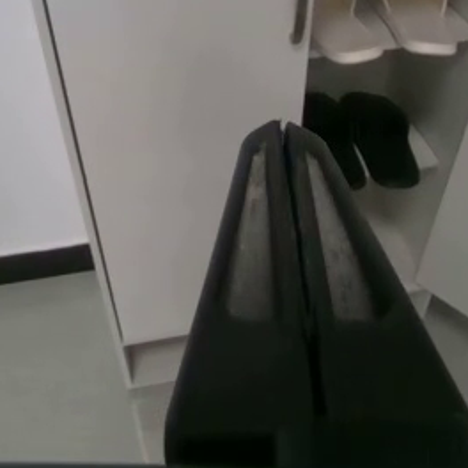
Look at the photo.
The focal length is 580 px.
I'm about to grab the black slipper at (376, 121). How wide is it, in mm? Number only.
92
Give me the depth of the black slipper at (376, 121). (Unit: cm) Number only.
98.8
